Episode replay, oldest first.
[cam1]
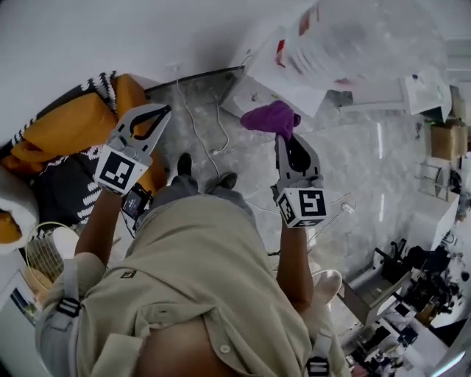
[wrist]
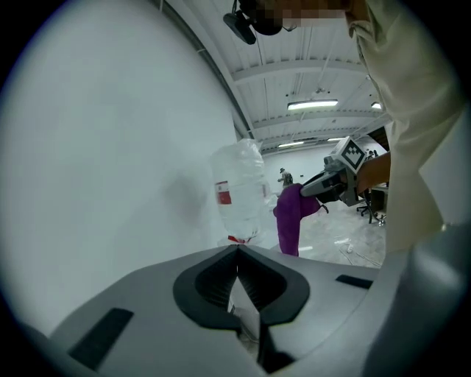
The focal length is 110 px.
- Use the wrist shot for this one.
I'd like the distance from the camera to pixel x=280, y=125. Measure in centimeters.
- Roughly 296.3 cm.
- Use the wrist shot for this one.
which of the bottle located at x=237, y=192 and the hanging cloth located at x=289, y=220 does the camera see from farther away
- The bottle.
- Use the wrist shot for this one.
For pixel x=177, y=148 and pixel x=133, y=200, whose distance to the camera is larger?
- Pixel x=177, y=148.
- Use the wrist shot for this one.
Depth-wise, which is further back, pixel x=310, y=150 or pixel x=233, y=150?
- Pixel x=310, y=150.
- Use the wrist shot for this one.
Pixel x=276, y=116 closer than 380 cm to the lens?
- Yes.
